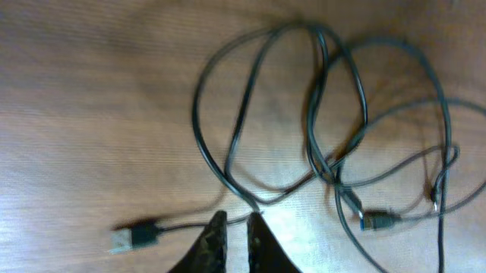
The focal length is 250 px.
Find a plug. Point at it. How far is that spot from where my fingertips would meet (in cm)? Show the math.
Where the fingertips would meet: pixel (241, 224), depth ≈ 9.5 cm
Plug: pixel (132, 238), depth ≈ 16.1 cm
Ahead = object depth - fingertip depth = 16.1 - 9.5 = 6.6 cm
Right of the fingertips ≈ -7.2 cm
Down from the fingertips ≈ 3.3 cm
Total distance = √(ahead² + right² + down²) = √(6.6² + (-7.2)² + 3.3²) = 10.3 cm
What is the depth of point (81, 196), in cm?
14.9
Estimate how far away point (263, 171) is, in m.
0.182
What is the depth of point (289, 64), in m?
0.165
